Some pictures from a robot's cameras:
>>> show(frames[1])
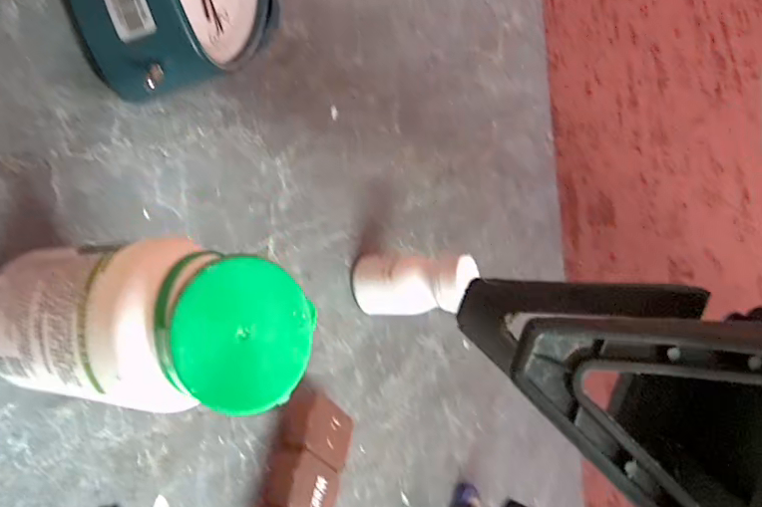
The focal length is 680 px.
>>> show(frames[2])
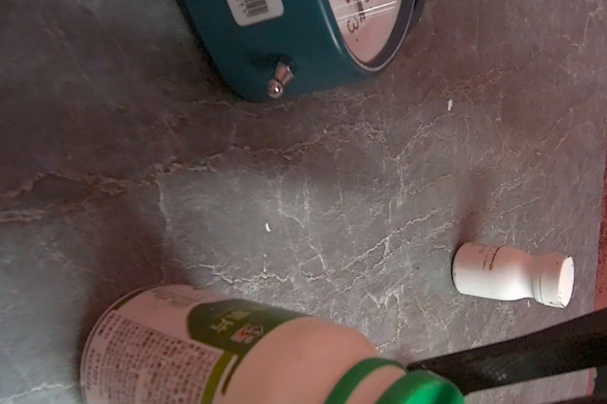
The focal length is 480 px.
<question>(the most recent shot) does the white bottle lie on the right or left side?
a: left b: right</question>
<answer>b</answer>
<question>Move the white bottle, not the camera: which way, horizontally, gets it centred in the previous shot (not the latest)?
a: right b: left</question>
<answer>a</answer>
